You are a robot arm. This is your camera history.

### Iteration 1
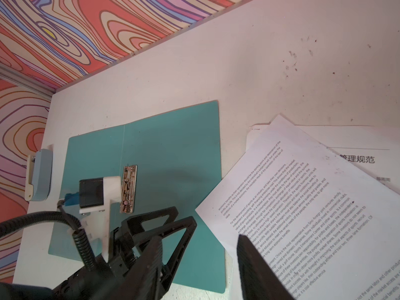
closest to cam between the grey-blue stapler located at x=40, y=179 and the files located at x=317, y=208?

files


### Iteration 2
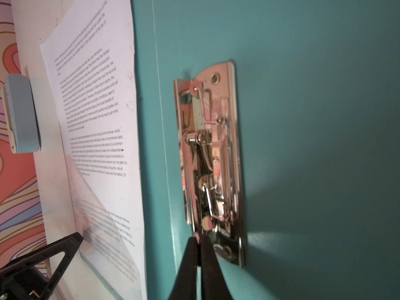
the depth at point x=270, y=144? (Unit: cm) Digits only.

7.5

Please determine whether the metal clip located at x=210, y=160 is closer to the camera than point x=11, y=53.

Yes

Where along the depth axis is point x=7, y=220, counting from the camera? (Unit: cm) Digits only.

43.7

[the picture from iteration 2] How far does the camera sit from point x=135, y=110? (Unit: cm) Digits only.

12.9

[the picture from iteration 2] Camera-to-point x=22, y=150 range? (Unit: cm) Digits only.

33.6

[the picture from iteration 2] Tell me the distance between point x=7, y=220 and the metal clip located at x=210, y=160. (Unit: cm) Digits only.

64.9

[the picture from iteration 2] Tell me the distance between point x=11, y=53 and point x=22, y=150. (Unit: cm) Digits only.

28.7

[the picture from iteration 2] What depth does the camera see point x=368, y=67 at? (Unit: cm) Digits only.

5.5

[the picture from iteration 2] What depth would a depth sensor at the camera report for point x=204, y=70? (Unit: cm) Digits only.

8.7

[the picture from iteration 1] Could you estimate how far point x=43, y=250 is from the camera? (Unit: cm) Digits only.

45.9

